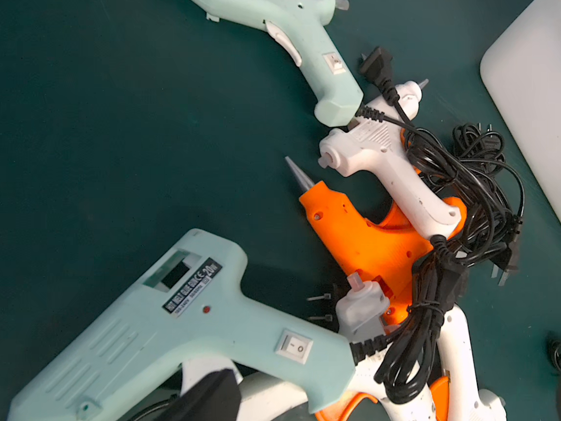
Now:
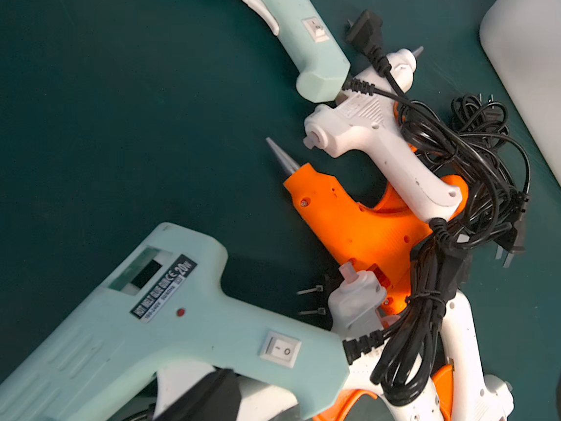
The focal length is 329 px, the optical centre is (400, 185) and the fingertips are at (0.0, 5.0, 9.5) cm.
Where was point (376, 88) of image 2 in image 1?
[385, 116]
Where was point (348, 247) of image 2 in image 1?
[355, 259]
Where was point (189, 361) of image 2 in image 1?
[211, 354]
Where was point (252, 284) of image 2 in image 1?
[268, 289]
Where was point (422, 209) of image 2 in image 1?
[424, 226]
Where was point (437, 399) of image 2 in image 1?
[434, 407]
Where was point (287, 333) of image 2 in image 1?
[300, 332]
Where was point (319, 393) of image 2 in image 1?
[327, 388]
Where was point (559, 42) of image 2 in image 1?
[552, 82]
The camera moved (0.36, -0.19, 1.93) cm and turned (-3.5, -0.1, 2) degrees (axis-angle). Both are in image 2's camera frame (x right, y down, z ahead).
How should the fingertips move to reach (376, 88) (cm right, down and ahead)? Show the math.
Same point in image 1: (385, 116)
Lens distortion: small
Corrected for the turn = (385, 116) rotated by (3.5, 0.1, -2) degrees = (383, 95)
Disparity in x = 383 − 376 = 7 px, too small to triangulate
Depth ≈ 20.3 cm
Right of the camera ≈ -1.5 cm
Down from the camera ≈ -5.6 cm
Offset = (right, down, depth) − fingertips = (-1.5, -5.6, 20.3) − (0.0, 5.0, 9.5) = (-1.5, -10.6, 10.8) cm
Would the fingertips close on that exact spot? no
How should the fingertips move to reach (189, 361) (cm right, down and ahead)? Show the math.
Same point in image 1: (211, 354)
Lens distortion: small
Corrected for the turn = (211, 354) rotated by (3.5, 0.1, -2) degrees = (223, 335)
Disparity in x = 223 − 189 = 34 px
Pixels from centre = 223 − 400 = -177 px
Depth = (focal length × move right − pixels from centre × move ahead) ÷ disparity = (329 × 0.36 − (-177) × 1.93) ÷ 34 = (118.44 − (-341.61)) ÷ 34 = 460.05 ÷ 34 = 13.5 cm
Right of the camera ≈ -8.7 cm
Down from the camera ≈ 6.7 cm
Offset = (right, down, depth) − fingertips = (-8.7, 6.7, 13.5) − (0.0, 5.0, 9.5) = (-8.7, 1.7, 4.0) cm
Would the fingertips close on that exact spot? no
